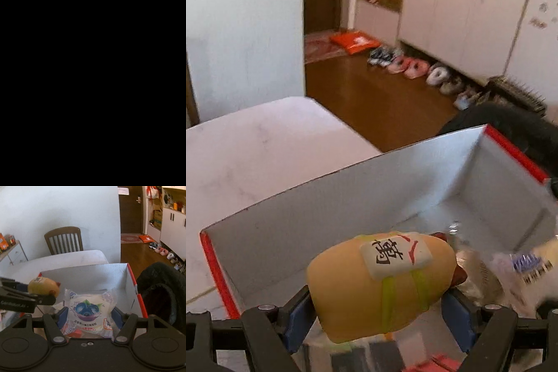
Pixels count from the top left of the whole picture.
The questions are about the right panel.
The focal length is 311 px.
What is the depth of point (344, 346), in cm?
19.9
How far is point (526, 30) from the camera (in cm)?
137.7
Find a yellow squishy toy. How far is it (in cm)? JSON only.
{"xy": [383, 281], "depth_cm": 11.0}
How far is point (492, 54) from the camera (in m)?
1.65
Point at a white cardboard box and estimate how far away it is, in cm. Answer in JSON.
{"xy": [341, 197], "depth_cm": 24.7}
